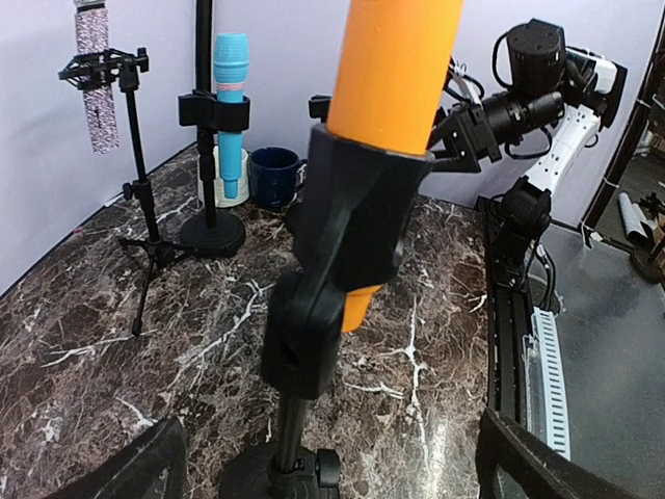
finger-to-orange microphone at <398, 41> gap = 0.11 meters
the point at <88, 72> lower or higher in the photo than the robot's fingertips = higher
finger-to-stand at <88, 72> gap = 0.42 meters
